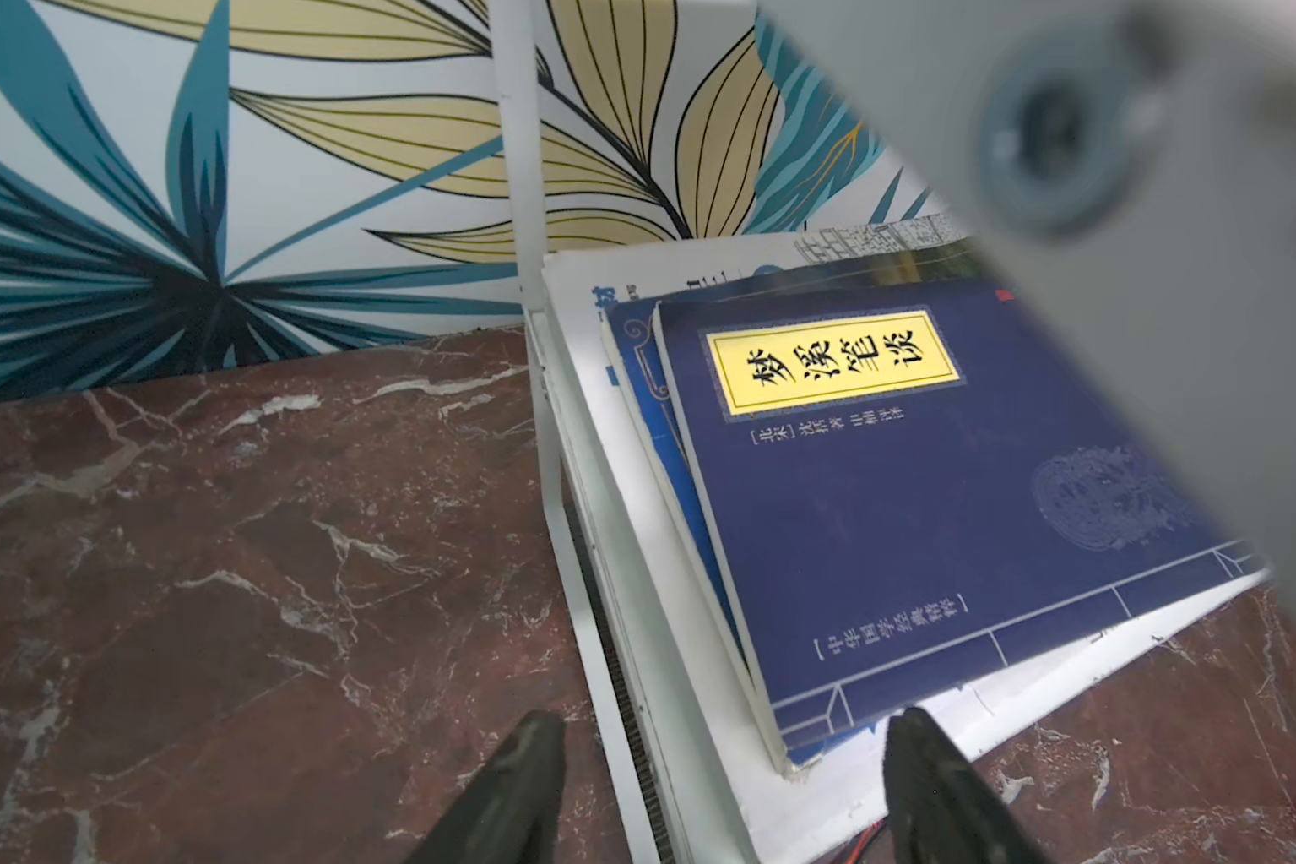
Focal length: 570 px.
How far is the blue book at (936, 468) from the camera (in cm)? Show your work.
Real span: about 13.1 cm
Edges: (863, 289), (1016, 662)
Apparent span = sqrt((1016 - 863)^2 + (662 - 289)^2) = 403 px
Distance = focal length * real span / apparent span = 570 * 13.1 / 403 = 18.5 cm
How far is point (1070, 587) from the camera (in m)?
0.173
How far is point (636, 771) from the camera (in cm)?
29.4
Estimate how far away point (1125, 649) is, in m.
0.191
